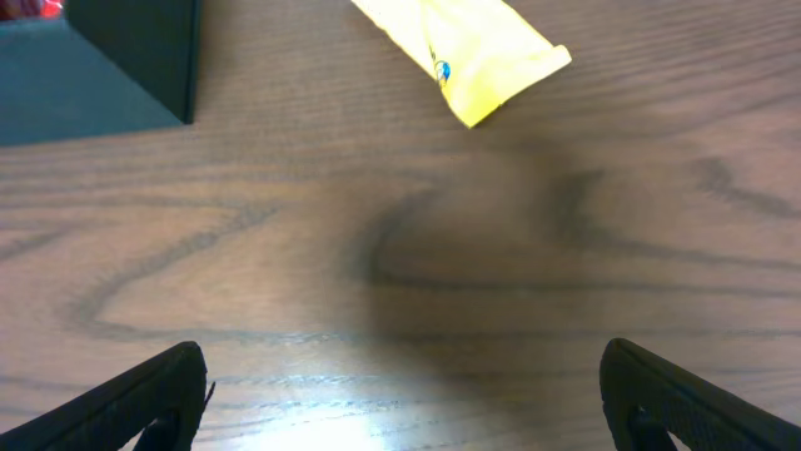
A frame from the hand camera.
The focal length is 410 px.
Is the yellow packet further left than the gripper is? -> Nope
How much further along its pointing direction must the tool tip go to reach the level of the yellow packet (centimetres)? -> 13.4
